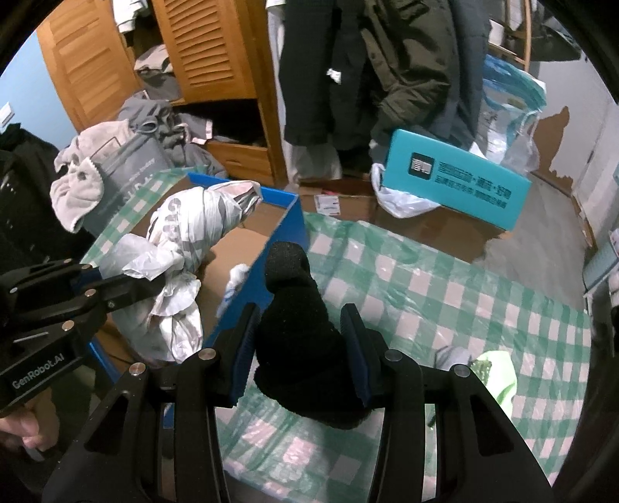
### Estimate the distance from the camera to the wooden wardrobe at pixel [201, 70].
608 mm

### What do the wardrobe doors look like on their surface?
They have rows of horizontal wooden slats, like louvres.

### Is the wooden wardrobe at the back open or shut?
Open

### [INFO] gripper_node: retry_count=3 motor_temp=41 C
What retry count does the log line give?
3 retries

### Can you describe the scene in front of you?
I'm at a table with a checked cover, with a dark knitted item at my gripper and a crumpled white plastic bag by a blue-edged box. Behind the table are a wooden wardrobe with clothes spilling out, some hanging jackets and a few boxes. Another gripper arm reaches in from the left.

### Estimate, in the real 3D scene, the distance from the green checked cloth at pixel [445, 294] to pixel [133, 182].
777 mm

